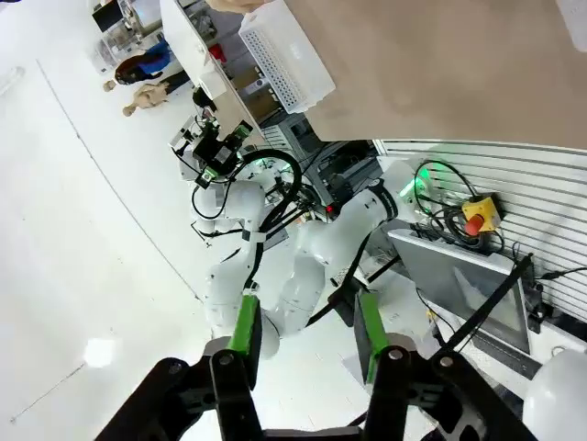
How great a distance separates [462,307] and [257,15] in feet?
3.645

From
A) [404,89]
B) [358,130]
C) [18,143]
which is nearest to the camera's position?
[404,89]

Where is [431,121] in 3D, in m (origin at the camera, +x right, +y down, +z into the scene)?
(0.246, -0.184, 0.545)

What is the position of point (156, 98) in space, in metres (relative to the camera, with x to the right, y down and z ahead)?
(-2.070, -1.869, 4.417)

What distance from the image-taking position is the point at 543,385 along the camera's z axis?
10.15 inches

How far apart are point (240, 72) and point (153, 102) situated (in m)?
1.710

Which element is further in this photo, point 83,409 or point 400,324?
point 83,409

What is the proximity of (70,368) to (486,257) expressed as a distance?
594.4 cm

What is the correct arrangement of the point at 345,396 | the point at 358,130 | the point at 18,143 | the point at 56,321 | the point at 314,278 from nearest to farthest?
the point at 358,130
the point at 314,278
the point at 345,396
the point at 18,143
the point at 56,321

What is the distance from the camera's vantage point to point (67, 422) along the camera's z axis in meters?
3.338

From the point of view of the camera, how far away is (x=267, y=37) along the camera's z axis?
2.776ft

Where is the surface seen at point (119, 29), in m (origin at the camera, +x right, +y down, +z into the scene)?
(-2.682, -2.967, 3.948)

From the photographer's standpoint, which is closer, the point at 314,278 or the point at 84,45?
the point at 314,278

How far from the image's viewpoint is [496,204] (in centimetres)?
70.1

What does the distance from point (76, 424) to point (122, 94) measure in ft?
16.716

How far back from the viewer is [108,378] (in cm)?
459.3

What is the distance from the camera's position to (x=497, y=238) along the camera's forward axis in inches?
30.07

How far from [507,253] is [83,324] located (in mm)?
5625

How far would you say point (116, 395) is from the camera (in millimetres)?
4460

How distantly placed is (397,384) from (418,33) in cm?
50.9

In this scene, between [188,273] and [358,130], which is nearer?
[358,130]

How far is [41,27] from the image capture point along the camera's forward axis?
3.610m

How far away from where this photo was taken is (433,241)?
1028 millimetres
